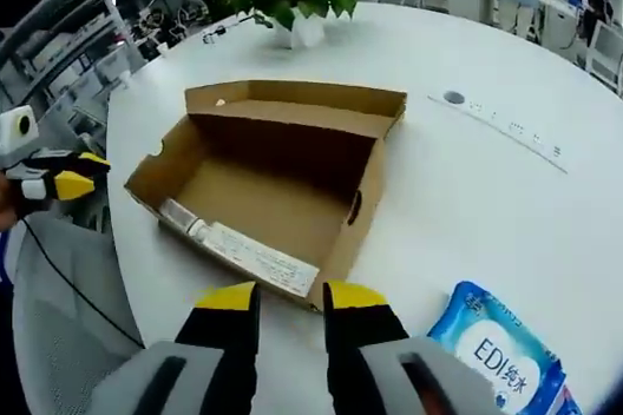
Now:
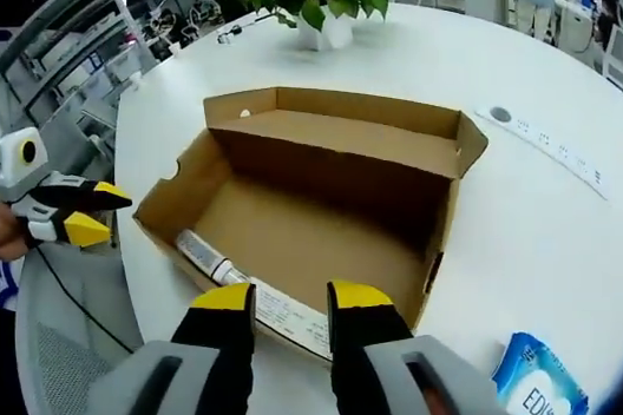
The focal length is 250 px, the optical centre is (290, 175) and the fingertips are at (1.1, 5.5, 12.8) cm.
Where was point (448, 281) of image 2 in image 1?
[388, 231]
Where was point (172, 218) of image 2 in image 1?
[158, 189]
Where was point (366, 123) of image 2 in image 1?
[326, 107]
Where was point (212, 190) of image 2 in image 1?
[192, 167]
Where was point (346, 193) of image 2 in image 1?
[300, 161]
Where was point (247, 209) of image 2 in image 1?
[220, 181]
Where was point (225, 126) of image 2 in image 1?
[203, 111]
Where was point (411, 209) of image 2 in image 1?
[351, 170]
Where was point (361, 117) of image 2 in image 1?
[322, 103]
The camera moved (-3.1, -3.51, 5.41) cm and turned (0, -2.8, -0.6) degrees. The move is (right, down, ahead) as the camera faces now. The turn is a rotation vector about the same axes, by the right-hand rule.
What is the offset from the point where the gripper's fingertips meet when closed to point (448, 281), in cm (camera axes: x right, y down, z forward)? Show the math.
Match in image 1: (388, 231)
Lens distortion: too large to triangulate
Estimated depth ≈ 18.3 cm
Right of the camera ≈ 14.9 cm
Down from the camera ≈ 9.9 cm
Offset = (right, down, depth) - fingertips = (14.9, 9.9, 18.3) - (1.1, 5.5, 12.8) = (13.8, 4.4, 5.5) cm
Between the fingers? no
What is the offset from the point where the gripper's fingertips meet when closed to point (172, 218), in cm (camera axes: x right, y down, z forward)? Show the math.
Match in image 1: (158, 189)
Lens distortion: too large to triangulate
Estimated depth ≈ 28.8 cm
Right of the camera ≈ -14.8 cm
Down from the camera ≈ 5.5 cm
Offset = (right, down, depth) - fingertips = (-14.8, 5.5, 28.8) - (1.1, 5.5, 12.8) = (-15.9, 0.0, 16.0) cm
Between the fingers? no
